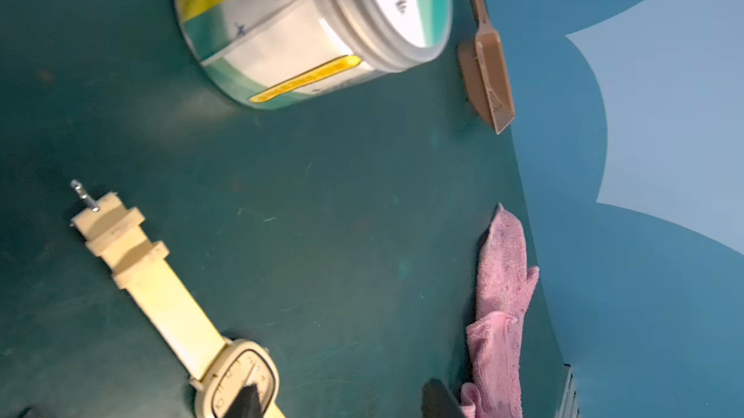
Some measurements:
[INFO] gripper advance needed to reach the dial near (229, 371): 5 cm
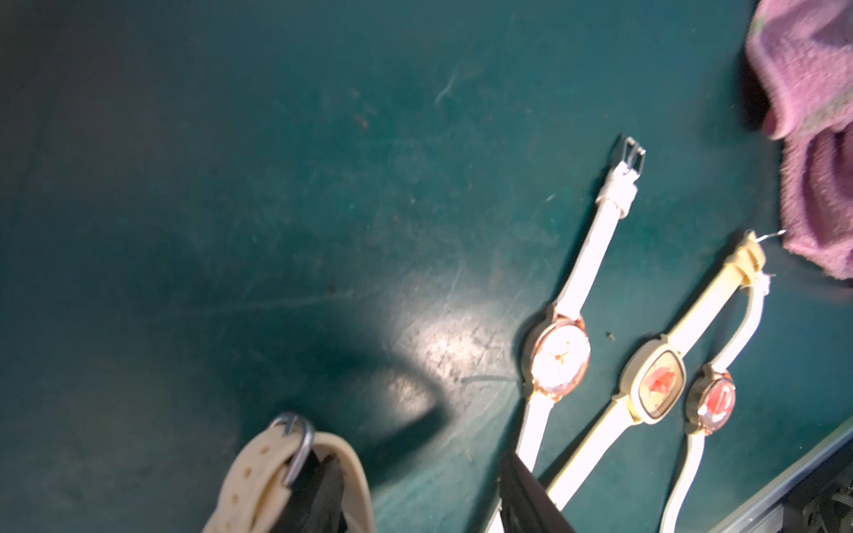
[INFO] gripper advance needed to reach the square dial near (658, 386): 4 cm
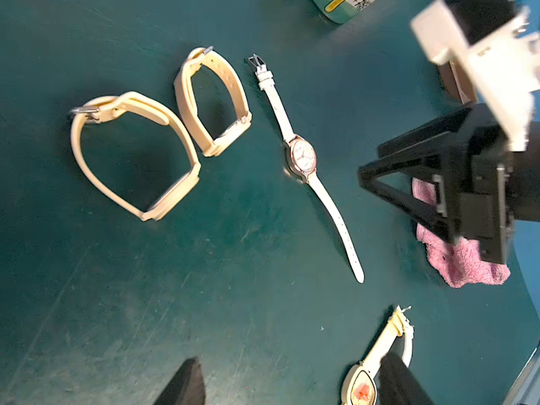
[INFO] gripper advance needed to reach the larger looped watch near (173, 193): 9 cm
